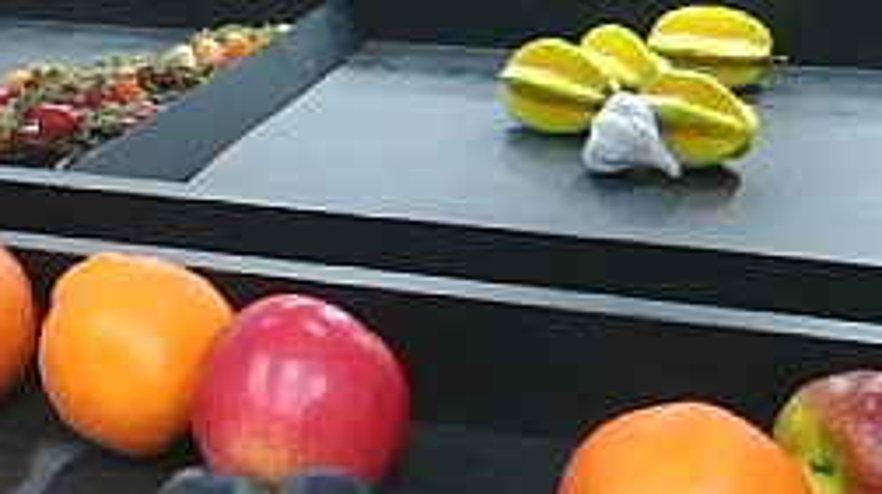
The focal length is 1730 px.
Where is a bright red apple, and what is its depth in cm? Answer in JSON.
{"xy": [306, 390], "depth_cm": 73.4}
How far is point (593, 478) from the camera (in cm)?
65.6
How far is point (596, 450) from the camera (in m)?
0.667
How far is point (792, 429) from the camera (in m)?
0.730
